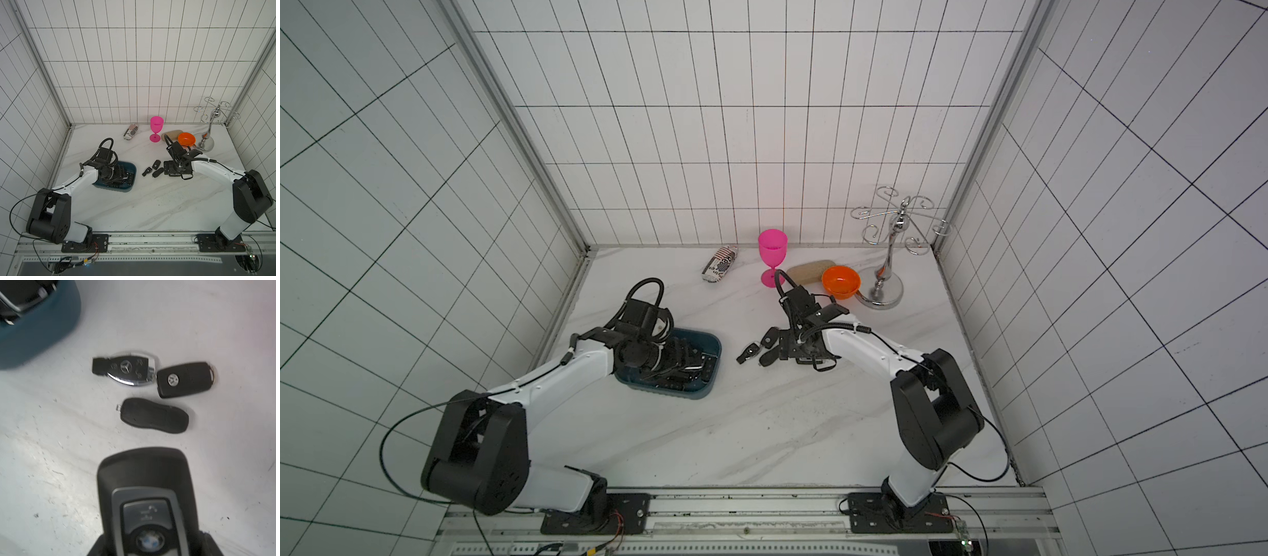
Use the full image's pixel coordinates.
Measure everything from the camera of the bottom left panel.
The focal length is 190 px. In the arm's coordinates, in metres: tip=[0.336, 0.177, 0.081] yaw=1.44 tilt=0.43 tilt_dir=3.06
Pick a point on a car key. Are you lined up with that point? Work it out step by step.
Car key: at (145, 503)
Going straight down, the gripper lands at: (156, 546)
Gap right in the image ≈ -0.005 m
Gap up in the image ≈ 0.029 m
Image right, in the arm's axes = (cos(yaw), sin(yaw)) = (cos(1.44), sin(1.44)) = (0.130, 0.991)
Image up, in the arm's axes = (-sin(yaw), cos(yaw)) = (-0.991, 0.130)
Move = gap right · image right + gap up · image up = -0.005 · (0.130, 0.991) + 0.029 · (-0.991, 0.130) = (-0.029, -0.001) m
Goal = tip + move = (0.336, 0.177) + (-0.029, -0.001) = (0.307, 0.176) m
Distance to move = √((-0.029)² + (-0.001)²) = 0.029 m
Lined up (within 0.02 m)? 0.029 ≥ 0.02, so no
